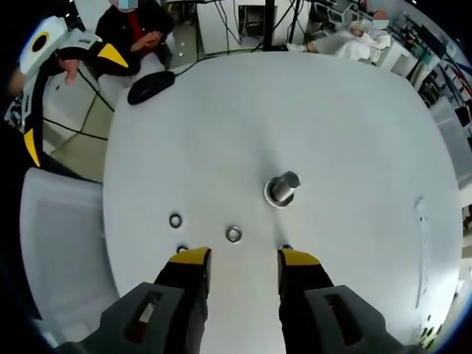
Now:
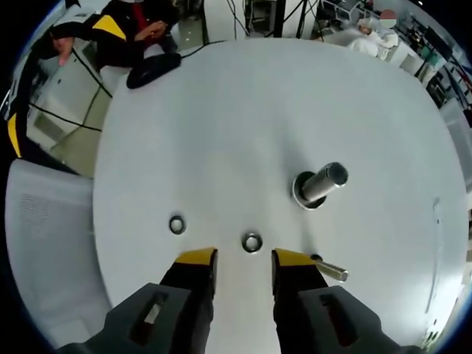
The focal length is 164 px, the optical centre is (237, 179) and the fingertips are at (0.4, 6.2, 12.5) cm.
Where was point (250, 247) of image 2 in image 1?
[232, 237]
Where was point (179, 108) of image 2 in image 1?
[174, 124]
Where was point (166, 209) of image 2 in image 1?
[166, 209]
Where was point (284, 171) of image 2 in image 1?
[260, 176]
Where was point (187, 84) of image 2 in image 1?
[181, 101]
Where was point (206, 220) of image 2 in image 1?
[199, 216]
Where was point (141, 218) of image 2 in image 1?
[146, 217]
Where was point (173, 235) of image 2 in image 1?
[172, 229]
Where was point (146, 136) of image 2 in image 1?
[148, 148]
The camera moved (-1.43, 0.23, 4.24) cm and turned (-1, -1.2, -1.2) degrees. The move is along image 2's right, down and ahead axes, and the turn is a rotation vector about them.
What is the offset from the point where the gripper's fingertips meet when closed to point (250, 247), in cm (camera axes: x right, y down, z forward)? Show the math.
Same point in image 1: (232, 237)
Lens distortion: small
With the camera's turn undone = (232, 237) rotated by (1, 1.2, 1.2) degrees = (234, 234)
Disparity in x = 234 - 250 = -16 px
Pixels from centre = 234 - 237 = -3 px
Depth = (focal length * move right - pixels from centre * move ahead) / disparity = (164 * (-1.43) - (-3) * 4.24) / (-16) = (-234.52 - (-12.72)) / (-16) = -221.8 / (-16) = 13.9 cm
Right of the camera ~ 1.3 cm
Down from the camera ~ 6.2 cm
From the fingertips = (right, down, depth) - fingertips = (1.3, 6.2, 13.9) - (0.4, 6.2, 12.5) = (0.9, 0.0, 1.4) cm
Between the fingers? maybe
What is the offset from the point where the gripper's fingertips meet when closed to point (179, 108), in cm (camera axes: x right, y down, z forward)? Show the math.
Same point in image 1: (174, 124)
Lens distortion: too large to triangulate
Depth by eye ~ 19.4 cm
Right of the camera ~ -7.6 cm
Down from the camera ~ -9.4 cm
From the fingertips = (right, down, depth) - fingertips = (-7.6, -9.4, 19.4) - (0.4, 6.2, 12.5) = (-8.0, -15.6, 6.9) cm
Between the fingers? no
